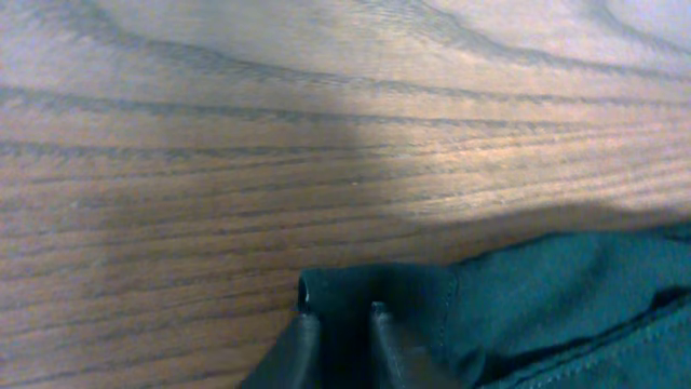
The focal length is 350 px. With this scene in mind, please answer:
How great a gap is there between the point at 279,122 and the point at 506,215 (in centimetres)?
8.5

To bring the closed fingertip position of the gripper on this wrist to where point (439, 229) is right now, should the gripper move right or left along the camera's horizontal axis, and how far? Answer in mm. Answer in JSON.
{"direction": "right", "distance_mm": 31}

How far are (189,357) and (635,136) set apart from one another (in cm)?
18.4

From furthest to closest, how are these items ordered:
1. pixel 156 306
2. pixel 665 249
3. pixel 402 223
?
1. pixel 665 249
2. pixel 402 223
3. pixel 156 306

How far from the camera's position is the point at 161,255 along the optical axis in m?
0.097

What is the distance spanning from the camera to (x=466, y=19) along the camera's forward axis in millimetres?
134

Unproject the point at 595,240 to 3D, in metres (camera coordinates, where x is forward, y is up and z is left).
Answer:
(0.132, -0.017, -0.093)

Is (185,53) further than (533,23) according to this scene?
No

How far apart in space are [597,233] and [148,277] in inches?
6.08

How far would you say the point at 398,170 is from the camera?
118mm

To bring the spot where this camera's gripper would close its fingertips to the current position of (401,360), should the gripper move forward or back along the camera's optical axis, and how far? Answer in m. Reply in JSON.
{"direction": "back", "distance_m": 0.030}

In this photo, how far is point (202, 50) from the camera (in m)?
0.109

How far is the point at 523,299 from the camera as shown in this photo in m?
0.121

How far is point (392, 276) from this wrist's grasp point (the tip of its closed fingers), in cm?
2.1

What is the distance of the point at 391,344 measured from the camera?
2.84 inches

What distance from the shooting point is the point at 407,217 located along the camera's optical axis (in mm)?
116

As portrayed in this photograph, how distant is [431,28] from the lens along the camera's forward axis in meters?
0.129

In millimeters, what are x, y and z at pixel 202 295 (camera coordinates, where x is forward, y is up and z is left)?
(98, -28, 41)

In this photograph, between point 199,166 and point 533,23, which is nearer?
point 199,166

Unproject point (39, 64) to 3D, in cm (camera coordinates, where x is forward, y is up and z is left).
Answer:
(9.7, 3.7, 8.7)

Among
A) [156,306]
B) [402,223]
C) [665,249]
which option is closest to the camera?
[156,306]

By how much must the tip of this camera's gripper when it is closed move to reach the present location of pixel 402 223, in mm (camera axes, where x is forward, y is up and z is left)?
(20, 25, -18)

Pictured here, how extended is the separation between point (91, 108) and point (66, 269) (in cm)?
4.5

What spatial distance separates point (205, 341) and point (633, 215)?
161 mm

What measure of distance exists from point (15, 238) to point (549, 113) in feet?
0.577

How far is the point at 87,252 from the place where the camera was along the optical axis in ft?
0.306

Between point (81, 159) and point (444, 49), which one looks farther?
point (444, 49)
